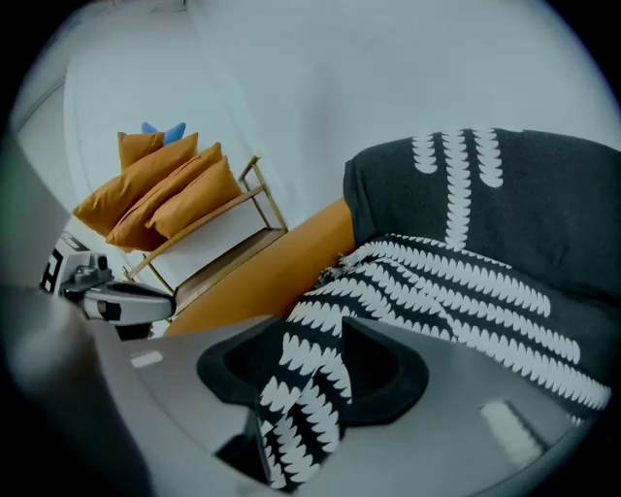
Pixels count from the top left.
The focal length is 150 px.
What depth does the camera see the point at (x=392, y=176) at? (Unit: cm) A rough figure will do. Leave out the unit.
30
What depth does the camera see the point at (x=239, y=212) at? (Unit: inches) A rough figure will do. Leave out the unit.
30
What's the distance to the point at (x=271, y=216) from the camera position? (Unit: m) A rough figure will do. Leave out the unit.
0.85
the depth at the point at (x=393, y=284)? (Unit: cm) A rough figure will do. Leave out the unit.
26
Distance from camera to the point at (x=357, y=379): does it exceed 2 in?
yes
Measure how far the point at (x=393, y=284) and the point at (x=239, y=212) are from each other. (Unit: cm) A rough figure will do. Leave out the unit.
82
